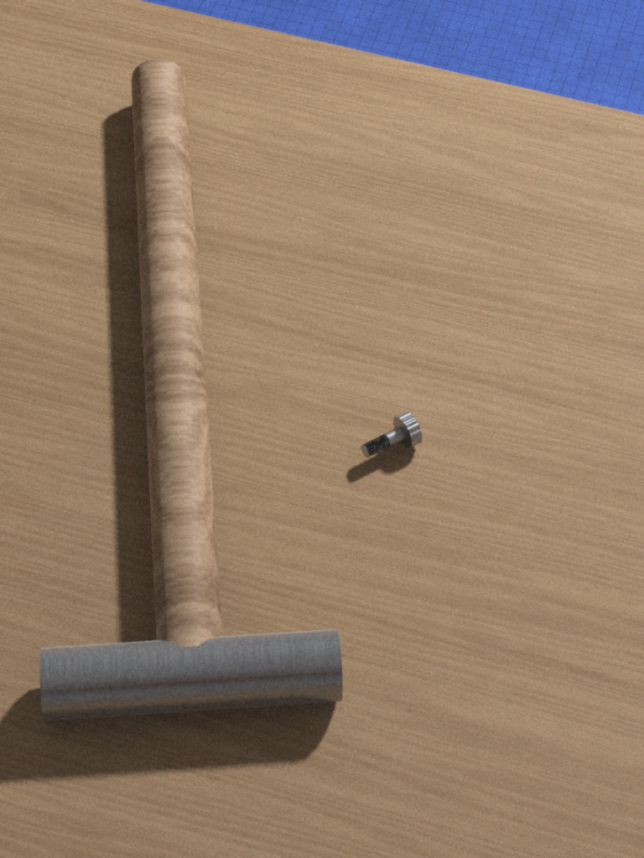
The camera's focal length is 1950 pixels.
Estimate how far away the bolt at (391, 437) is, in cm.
78.6
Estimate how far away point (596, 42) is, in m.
2.269
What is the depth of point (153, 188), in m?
0.848
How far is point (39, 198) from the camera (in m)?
0.876
